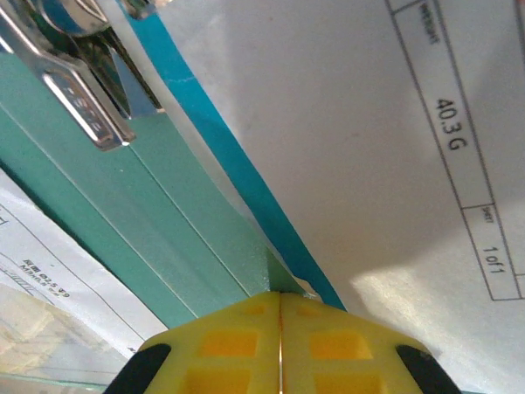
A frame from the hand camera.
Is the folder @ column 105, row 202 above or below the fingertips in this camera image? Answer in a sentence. The folder @ column 105, row 202 appears above the fingertips in the camera image.
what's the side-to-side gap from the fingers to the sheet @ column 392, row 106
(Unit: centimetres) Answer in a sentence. Seen from the wrist camera, the sheet @ column 392, row 106 is offset from the fingertips by 1.5 centimetres to the right.
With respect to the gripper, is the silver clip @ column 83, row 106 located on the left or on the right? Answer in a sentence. In this image, the silver clip @ column 83, row 106 sits on the gripper's left.
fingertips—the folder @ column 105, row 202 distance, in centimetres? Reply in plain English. Straight-line range from the fingertips to the folder @ column 105, row 202: 5.3 centimetres.
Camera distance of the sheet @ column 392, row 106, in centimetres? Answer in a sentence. From the viewpoint of this photo, the sheet @ column 392, row 106 is 4.9 centimetres away.
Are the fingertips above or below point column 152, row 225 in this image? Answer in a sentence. In the image, the fingertips are below point column 152, row 225.
